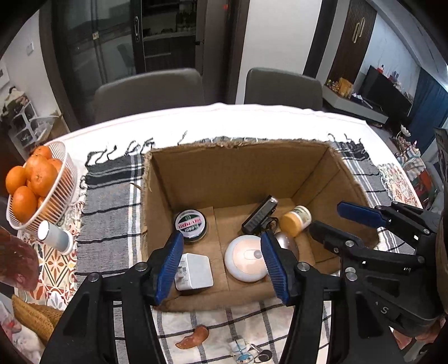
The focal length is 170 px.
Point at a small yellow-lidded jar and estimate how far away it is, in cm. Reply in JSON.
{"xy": [295, 221], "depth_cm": 23.8}
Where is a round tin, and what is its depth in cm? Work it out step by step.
Location: (191, 224)
Edge pixels: (182, 211), (201, 238)
Size in pixels = sqrt((201 - 182)**2 + (238 - 211)**2) = 33 px
Real size ~ 4.9 cm
Distance from the camera = focal length * real size / size in pixels = 170 * 4.9 / 33 = 25.2 cm
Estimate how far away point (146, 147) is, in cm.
37.2
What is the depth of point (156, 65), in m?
2.263
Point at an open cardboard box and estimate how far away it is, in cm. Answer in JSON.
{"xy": [238, 168], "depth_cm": 20.7}
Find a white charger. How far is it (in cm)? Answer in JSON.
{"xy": [195, 271], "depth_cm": 18.7}
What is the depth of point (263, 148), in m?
0.186
